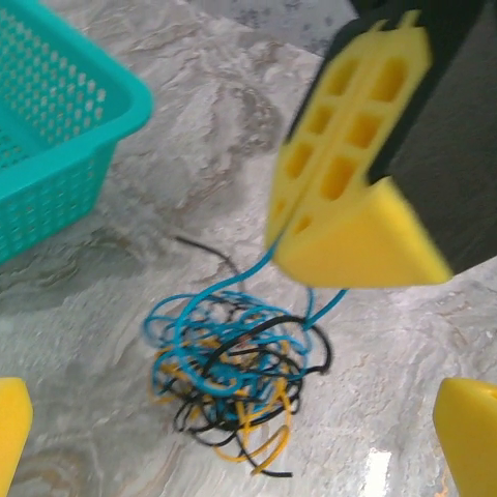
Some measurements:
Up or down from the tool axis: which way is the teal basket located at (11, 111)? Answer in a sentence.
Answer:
Go up.
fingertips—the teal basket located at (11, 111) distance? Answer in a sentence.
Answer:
I'd put it at 35.3 centimeters.
